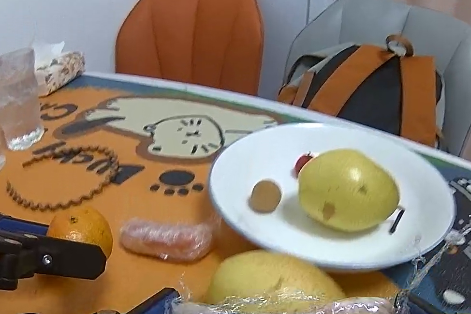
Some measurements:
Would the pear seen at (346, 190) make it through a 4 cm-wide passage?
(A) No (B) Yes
A

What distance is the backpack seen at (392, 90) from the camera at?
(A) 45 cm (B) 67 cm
B

